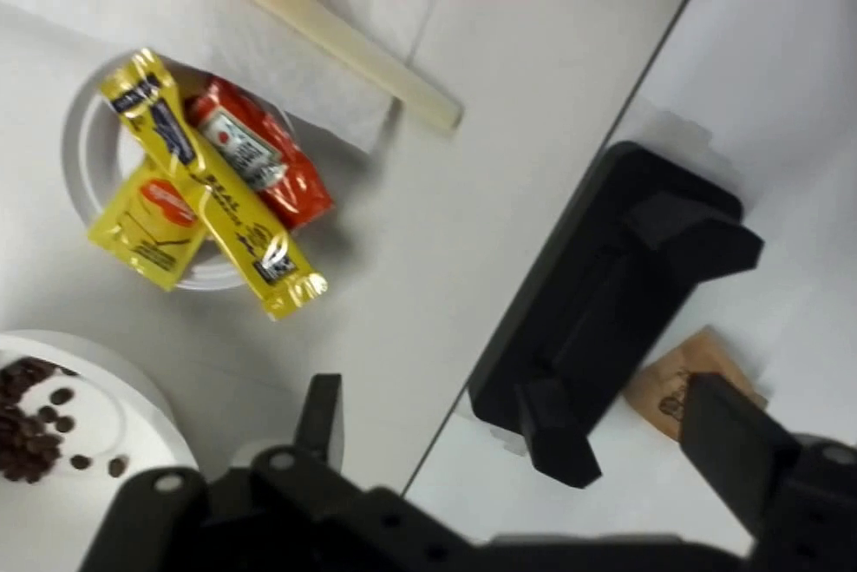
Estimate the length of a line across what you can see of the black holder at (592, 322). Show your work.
Physical size ≈ 13.6 cm
Edges: (512, 431), (703, 175)
Size in the image = √((703 − 512)² + (431 − 175)²) = 319 px
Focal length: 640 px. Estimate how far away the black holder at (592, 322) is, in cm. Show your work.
Depth = focal length × physical size / size in the image = 640 × 13.6 / 319 = 27.3 cm
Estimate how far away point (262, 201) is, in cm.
24.9
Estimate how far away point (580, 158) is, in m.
0.26
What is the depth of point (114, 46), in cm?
23.7
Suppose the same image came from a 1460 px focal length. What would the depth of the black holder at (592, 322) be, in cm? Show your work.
Depth = focal length × physical size / size in the image = 1460 × 13.6 / 319 = 62.2 cm
